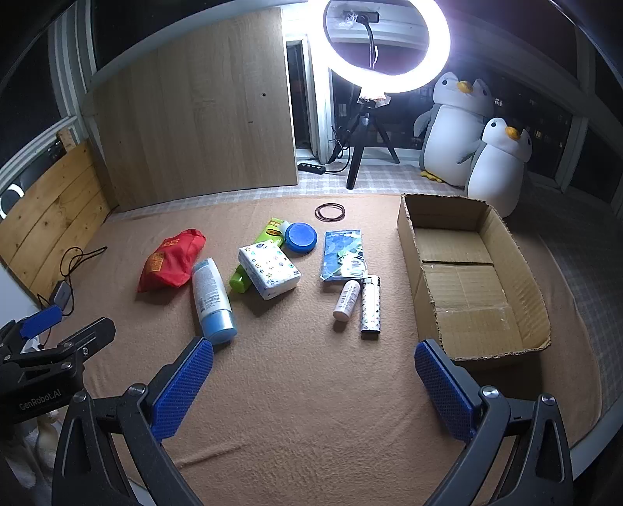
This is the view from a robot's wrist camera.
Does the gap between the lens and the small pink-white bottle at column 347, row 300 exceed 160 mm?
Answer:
Yes
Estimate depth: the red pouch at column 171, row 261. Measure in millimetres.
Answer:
321 mm or so.
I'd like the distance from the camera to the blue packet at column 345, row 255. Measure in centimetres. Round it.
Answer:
About 33 cm.
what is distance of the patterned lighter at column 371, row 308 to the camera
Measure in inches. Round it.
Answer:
Roughly 11 in from the viewpoint.
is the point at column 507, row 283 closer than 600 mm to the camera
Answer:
Yes
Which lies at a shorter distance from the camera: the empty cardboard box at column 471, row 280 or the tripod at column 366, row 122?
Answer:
The empty cardboard box sits closer.
